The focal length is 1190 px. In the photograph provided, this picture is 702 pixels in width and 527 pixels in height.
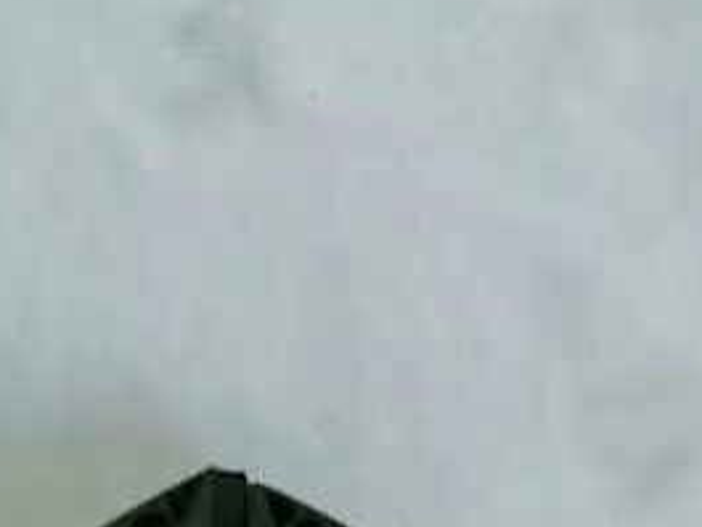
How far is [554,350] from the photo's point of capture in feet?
0.51

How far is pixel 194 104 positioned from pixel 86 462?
0.171 ft

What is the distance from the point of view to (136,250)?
0.17 meters

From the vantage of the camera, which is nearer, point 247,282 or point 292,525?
point 292,525

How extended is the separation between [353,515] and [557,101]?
61 millimetres

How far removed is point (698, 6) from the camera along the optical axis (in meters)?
0.16

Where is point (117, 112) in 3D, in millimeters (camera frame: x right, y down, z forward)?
(-33, -21, 171)

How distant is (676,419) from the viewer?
15.0 centimetres

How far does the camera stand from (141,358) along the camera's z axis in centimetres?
16.1

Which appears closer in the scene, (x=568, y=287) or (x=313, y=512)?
(x=313, y=512)

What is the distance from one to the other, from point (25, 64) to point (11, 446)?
0.06 metres

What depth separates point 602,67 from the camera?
164 millimetres

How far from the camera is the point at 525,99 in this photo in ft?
0.54

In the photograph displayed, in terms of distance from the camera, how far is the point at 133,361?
161 mm

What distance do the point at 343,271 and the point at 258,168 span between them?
0.063 ft

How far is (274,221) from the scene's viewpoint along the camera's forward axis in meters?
0.16

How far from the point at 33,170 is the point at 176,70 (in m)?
0.03

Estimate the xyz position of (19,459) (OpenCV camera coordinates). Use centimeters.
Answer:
(-4.5, 2.6, 15.9)

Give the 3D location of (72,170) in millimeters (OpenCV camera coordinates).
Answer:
(-39, -13, 169)
